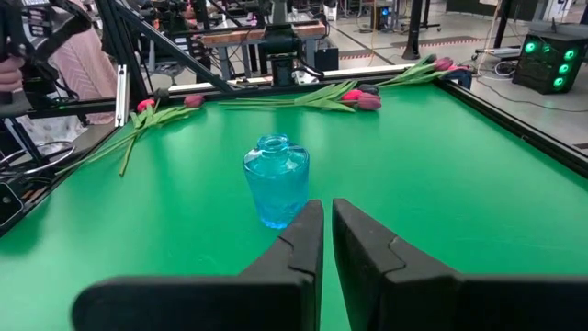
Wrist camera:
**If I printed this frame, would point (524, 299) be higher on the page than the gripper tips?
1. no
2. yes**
1

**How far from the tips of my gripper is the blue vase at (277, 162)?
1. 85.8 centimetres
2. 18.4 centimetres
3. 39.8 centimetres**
2

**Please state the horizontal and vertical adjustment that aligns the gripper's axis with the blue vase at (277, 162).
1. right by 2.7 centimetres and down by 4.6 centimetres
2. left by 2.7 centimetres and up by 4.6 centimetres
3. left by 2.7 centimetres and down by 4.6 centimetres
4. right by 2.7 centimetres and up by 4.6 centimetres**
3

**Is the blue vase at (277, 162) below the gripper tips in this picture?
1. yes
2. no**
2

